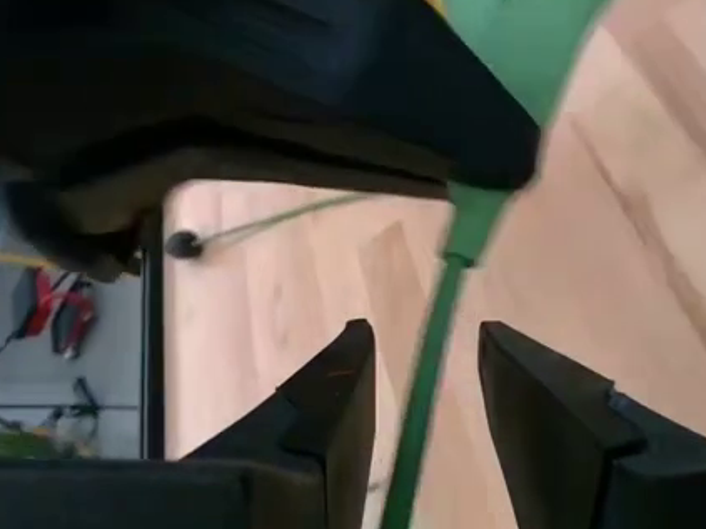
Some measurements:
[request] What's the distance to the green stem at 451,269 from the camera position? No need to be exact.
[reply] The depth is 0.08 m.
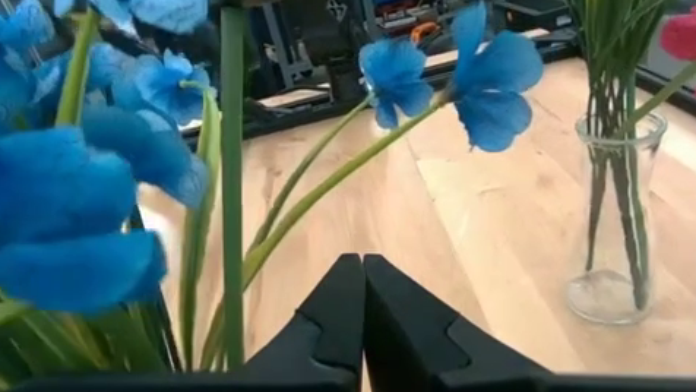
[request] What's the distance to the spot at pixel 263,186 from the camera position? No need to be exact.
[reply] The depth is 0.62 m.
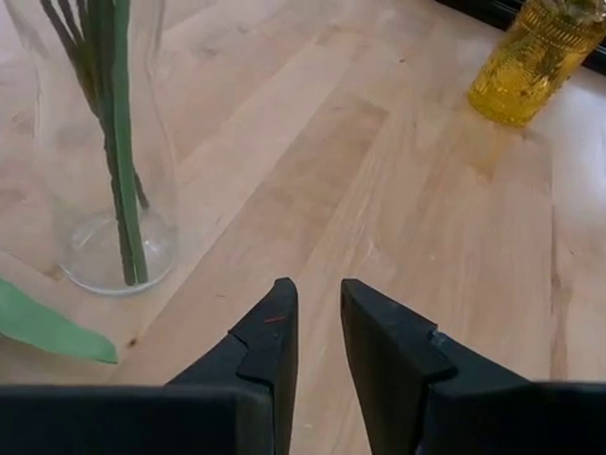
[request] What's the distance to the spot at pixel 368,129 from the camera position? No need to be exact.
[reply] The depth is 0.31 m.
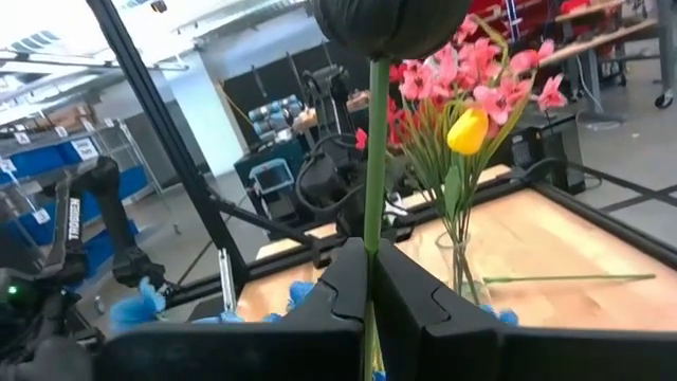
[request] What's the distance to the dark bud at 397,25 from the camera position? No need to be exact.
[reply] The depth is 0.08 m.
